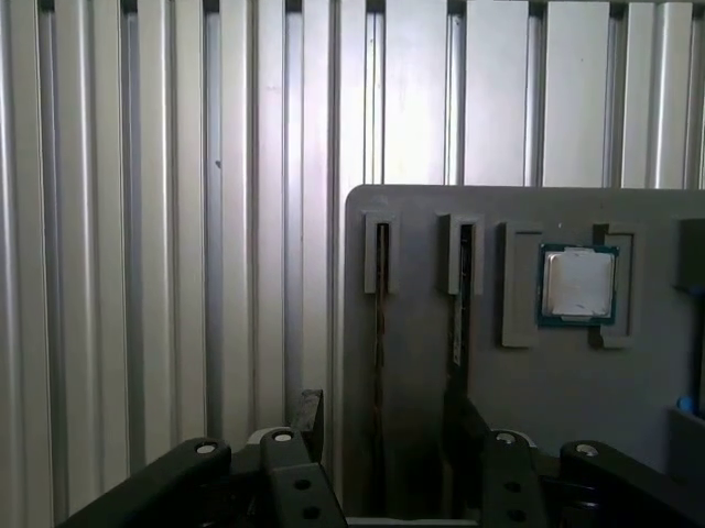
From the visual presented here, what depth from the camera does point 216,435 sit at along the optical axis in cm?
22.0

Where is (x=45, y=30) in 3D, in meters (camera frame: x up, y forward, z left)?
(0.117, 0.211, 0.150)

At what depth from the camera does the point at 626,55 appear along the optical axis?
0.21 m

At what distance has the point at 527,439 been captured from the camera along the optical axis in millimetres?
111

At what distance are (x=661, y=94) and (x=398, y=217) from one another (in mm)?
145

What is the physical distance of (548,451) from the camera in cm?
21.4

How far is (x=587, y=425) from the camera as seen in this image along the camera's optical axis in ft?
0.70

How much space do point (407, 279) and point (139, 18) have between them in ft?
0.59

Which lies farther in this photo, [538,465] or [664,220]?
[664,220]

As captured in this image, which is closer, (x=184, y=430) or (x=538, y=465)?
(x=538, y=465)

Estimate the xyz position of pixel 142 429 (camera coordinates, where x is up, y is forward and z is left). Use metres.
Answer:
(-0.082, 0.220, 0.107)

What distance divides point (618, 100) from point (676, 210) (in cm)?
6.0

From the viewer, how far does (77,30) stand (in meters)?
0.21

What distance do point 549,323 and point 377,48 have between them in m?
0.15

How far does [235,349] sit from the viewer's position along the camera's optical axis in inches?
8.55

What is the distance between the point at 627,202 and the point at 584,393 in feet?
0.31

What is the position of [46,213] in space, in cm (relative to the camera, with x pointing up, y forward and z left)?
(2.7, 21.3, 15.2)

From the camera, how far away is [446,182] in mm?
212

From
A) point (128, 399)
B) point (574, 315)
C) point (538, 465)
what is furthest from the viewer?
point (128, 399)

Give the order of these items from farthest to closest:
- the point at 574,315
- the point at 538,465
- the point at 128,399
the point at 128,399 → the point at 574,315 → the point at 538,465

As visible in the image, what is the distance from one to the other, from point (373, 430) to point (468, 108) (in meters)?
0.16

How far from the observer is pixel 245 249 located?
0.703ft

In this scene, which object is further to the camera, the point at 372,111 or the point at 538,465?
the point at 372,111
